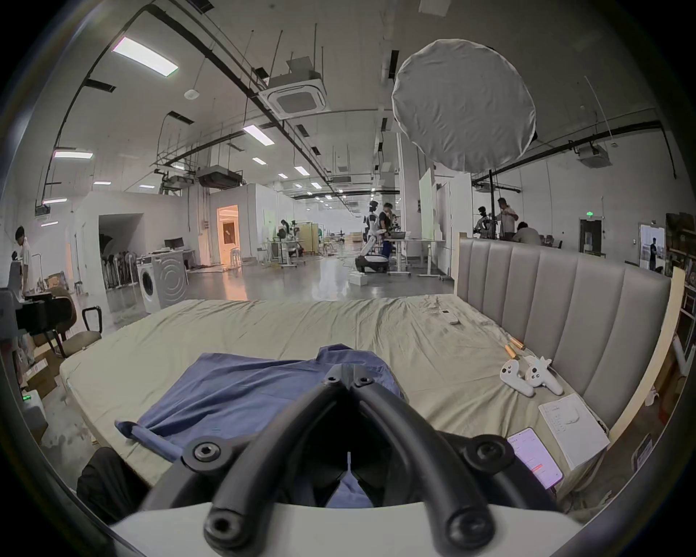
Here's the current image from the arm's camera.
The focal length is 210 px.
Seen from the camera, which is farther off, pixel (500,232) or pixel (251,182)?
Pixel (251,182).
Where along the depth axis is pixel (342,102), counting from the camera? Round it.
Approx. 4.8 m.
Pixel (206,246) is less than 4 m from camera, true? Answer yes or no.
No.
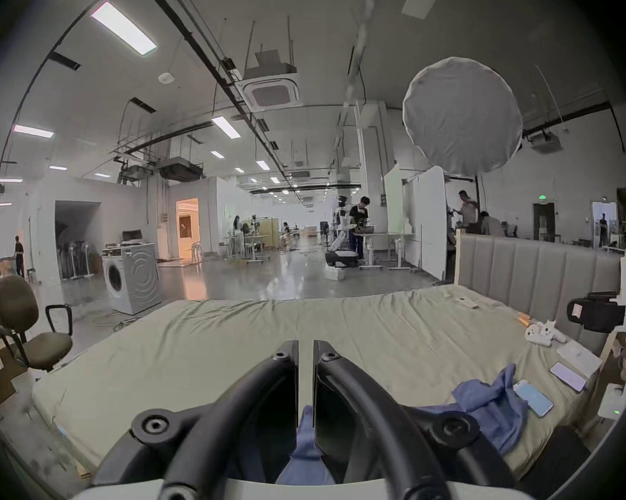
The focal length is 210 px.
Seen from the camera, which is farther off, pixel (163,274) or pixel (267,291)?
Pixel (163,274).
Where along the depth axis is pixel (309,105), counting from the camera? Round it.
Approx. 5.8 m.
Pixel (255,193) is less than 10 m from camera, true? Answer yes or no.
Yes.
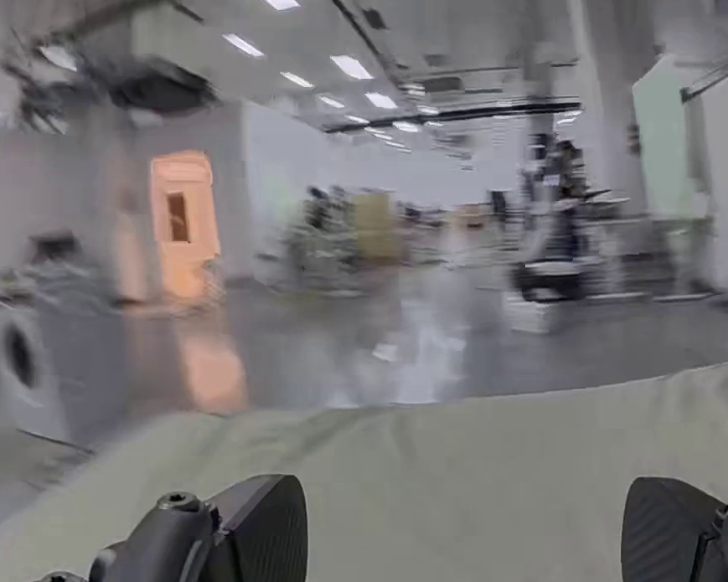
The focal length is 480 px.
Seen from the camera, which is farther off, pixel (403,543) or pixel (322,292)?
Pixel (322,292).
Where along the depth axis is pixel (287,323), counting from the camera? Round it.
Approx. 4.9 m.
Pixel (508,152) is less than 13 m from camera, true? Answer yes or no.
Yes.
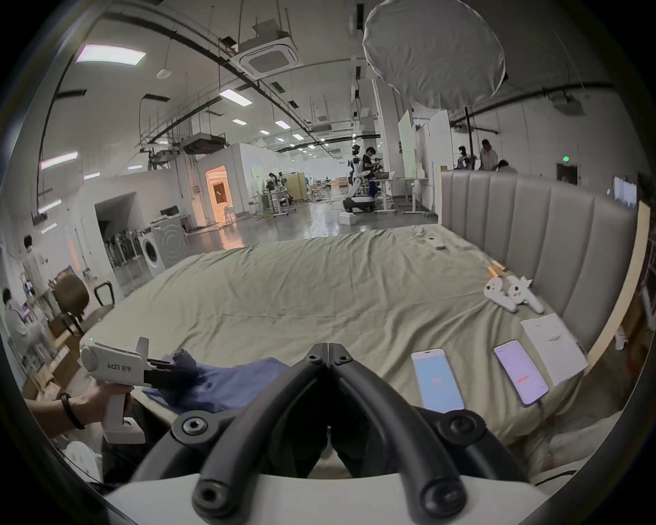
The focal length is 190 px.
Seen from the camera, which is farther off, pixel (290,359) or pixel (439,398)?
Pixel (290,359).
Where along the depth axis is pixel (254,146), counting from the camera? Round it.
Approx. 6.7 m.
Pixel (308,188) is less than 20 m from camera, true? Answer yes or no.
Yes.
